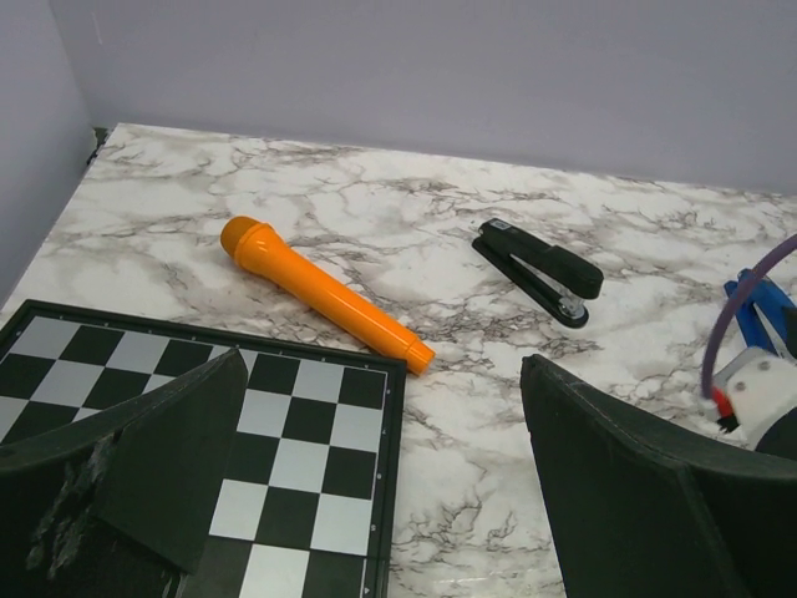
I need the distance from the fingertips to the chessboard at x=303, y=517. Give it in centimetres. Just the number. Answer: 21.6
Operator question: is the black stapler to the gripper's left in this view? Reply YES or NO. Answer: NO
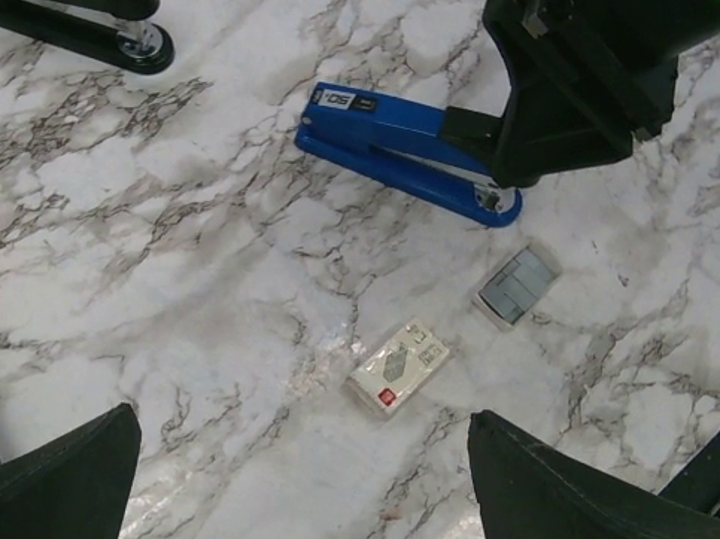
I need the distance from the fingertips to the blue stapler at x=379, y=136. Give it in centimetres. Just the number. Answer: 25.0
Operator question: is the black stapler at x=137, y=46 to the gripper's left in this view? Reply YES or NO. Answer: YES
